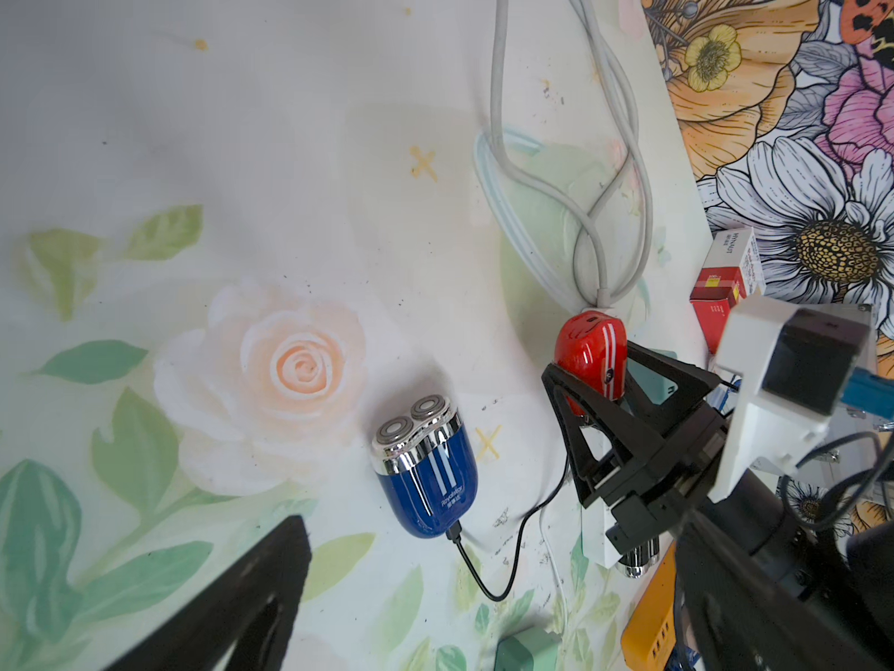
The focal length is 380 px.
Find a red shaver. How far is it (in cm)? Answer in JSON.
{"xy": [592, 341], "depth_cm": 24.2}
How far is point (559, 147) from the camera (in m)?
0.32
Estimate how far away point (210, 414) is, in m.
0.17
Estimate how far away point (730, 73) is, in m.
0.43
